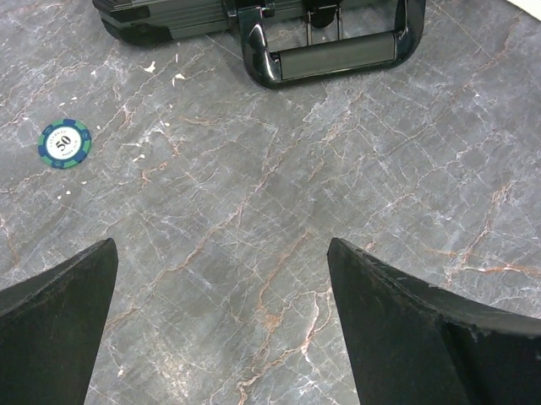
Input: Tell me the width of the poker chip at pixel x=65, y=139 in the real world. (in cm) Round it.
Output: 4 cm
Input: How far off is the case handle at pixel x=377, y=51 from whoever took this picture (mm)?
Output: 272 mm
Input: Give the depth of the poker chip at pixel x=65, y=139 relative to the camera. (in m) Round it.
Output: 0.28 m
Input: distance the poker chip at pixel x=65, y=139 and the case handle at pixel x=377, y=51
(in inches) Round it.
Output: 10 in
